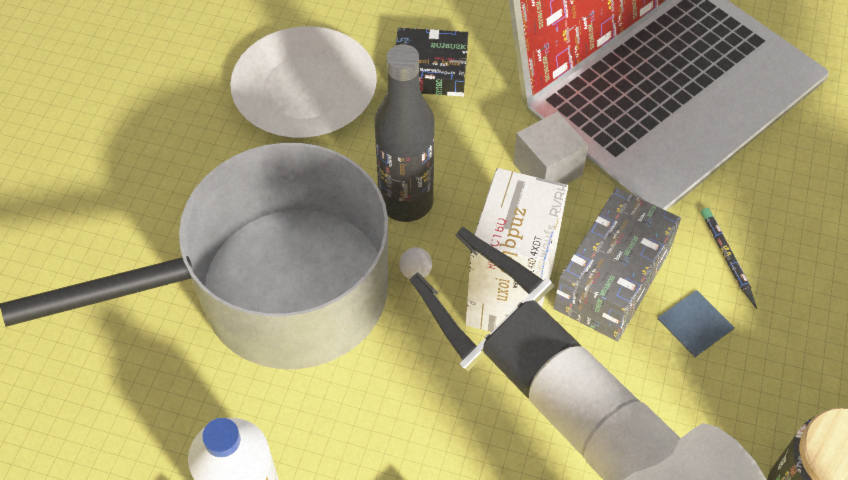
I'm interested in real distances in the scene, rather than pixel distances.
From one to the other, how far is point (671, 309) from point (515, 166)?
0.240 meters

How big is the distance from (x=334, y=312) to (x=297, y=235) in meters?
0.180

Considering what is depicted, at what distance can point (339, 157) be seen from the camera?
3.638 feet

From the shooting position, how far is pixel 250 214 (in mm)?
1187

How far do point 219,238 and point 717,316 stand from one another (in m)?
0.525

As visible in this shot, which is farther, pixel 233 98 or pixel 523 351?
pixel 233 98

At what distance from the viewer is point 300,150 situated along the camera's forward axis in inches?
44.15

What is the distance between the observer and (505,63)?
132.7 centimetres

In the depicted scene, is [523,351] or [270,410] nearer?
[523,351]

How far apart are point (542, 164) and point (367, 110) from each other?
0.758 ft

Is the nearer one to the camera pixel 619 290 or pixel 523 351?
pixel 523 351

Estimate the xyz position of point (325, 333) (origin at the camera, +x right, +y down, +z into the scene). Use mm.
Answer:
(-94, 89, 1057)

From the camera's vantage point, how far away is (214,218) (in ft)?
3.741

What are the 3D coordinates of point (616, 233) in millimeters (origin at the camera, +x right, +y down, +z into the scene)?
(194, -7, 1114)

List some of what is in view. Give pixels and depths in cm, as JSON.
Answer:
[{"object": "bottle", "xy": [231, 452], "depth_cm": 91.3}, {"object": "ball", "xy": [415, 262], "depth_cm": 113.7}]

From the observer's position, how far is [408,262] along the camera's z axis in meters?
1.138

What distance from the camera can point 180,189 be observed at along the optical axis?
122.6cm

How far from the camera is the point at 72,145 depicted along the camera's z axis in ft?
4.131
